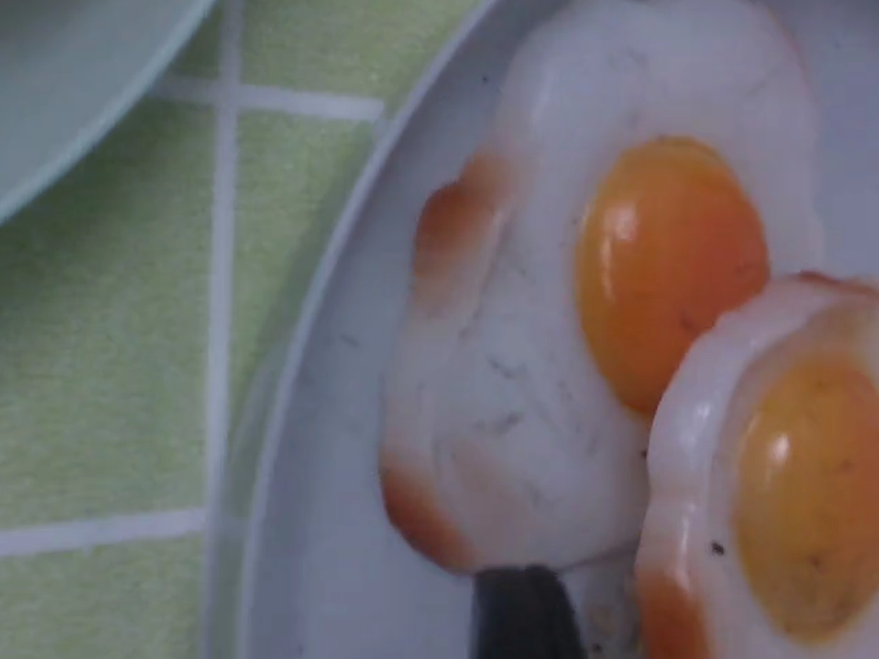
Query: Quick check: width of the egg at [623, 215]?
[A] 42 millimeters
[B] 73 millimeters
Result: [A]
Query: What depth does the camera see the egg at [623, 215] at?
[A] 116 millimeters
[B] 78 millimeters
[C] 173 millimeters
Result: [C]
